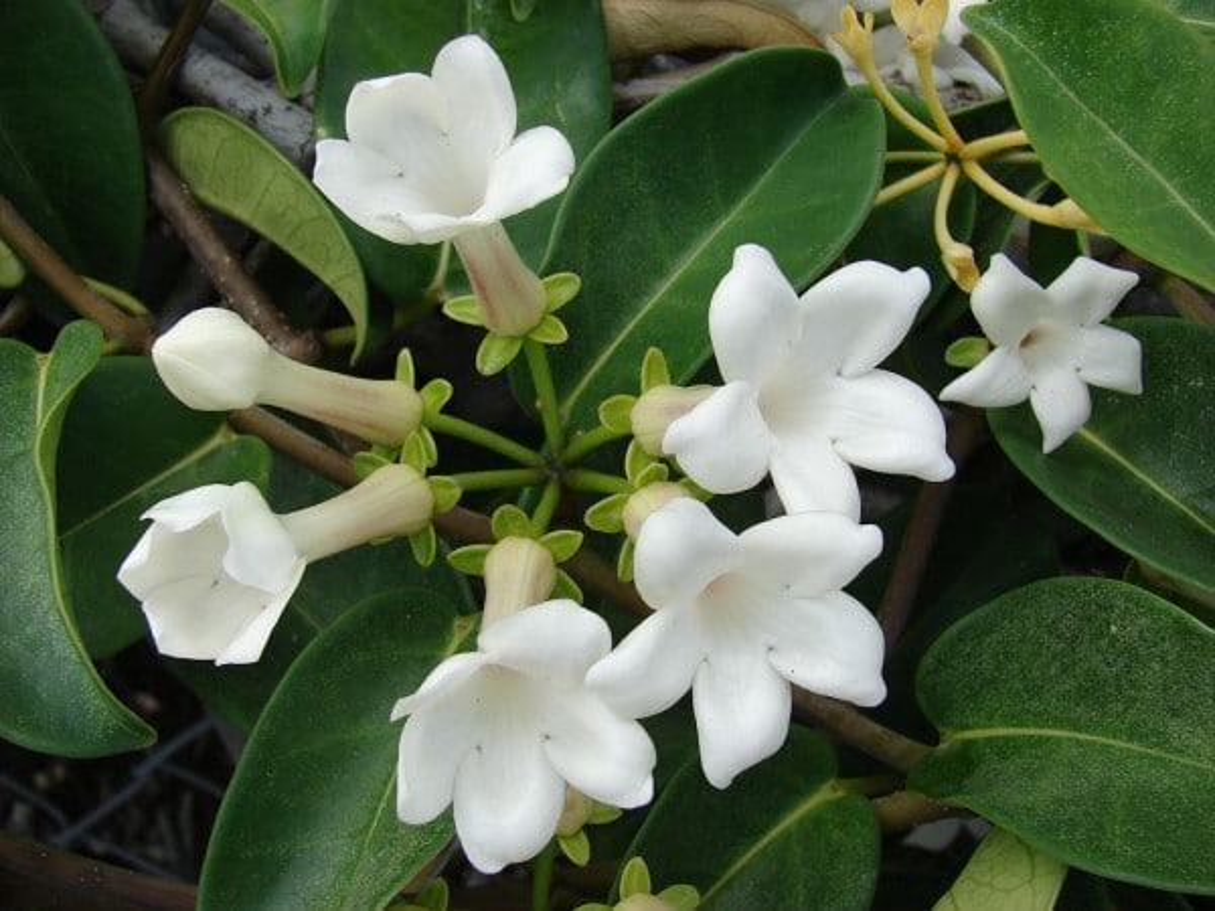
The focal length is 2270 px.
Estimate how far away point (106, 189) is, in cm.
36.4
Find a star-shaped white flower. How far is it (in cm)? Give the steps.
Pixel: (746, 626)
Opposite edges: (606, 699), (879, 551)
Apparent span = √((879 - 606)² + (699 - 551)²) = 311 px
Actual span ≈ 3.8 cm
Depth = focal length · actual span / apparent span = 2270 · 3.8 / 311 = 27.7 cm
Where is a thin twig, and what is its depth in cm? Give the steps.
Pixel: (924, 531)
Opposite edges: (887, 652), (970, 409)
Apparent span = √((970 - 887)² + (652 - 409)²) = 257 px
Actual span ≈ 4.0 cm
Depth = focal length · actual span / apparent span = 2270 · 4.0 / 257 = 35.3 cm
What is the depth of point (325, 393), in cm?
30.0
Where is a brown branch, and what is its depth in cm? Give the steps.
Pixel: (223, 264)
Opposite edges: (148, 148), (308, 363)
Apparent span = √((308 - 148)² + (363 - 148)²) = 268 px
Actual span ≈ 4.2 cm
Depth = focal length · actual span / apparent span = 2270 · 4.2 / 268 = 35.6 cm
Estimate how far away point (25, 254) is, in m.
0.345
